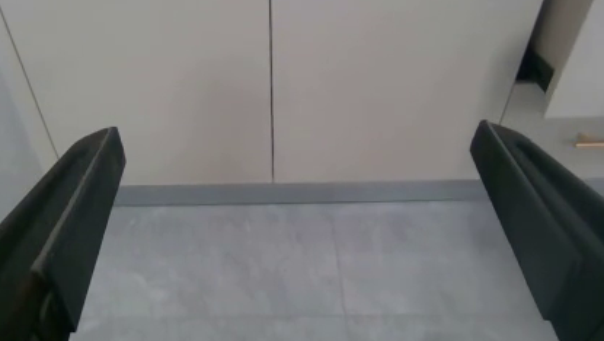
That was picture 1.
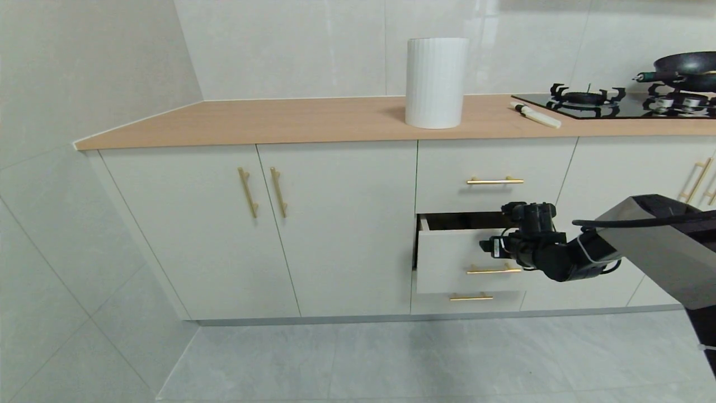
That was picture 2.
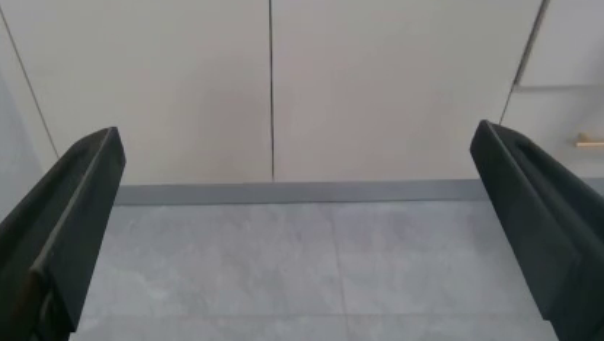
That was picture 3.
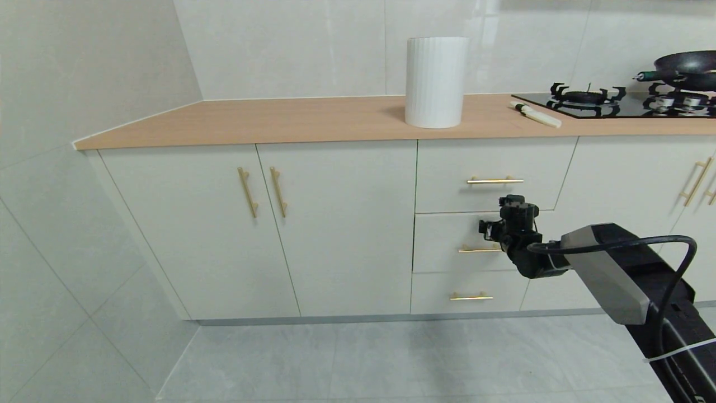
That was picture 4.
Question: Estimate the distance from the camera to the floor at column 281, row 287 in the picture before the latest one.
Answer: 0.901 meters.

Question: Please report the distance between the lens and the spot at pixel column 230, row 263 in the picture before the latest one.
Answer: 0.938 meters.

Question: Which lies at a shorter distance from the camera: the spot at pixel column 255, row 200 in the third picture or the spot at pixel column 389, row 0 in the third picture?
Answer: The spot at pixel column 389, row 0 in the third picture.

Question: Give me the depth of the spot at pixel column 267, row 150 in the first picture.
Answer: 0.905 meters.

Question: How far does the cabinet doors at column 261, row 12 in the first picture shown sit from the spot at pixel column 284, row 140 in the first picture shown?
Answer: 0.257 meters.

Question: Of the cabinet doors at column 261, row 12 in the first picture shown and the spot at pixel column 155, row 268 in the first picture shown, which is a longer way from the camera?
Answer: The spot at pixel column 155, row 268 in the first picture shown.

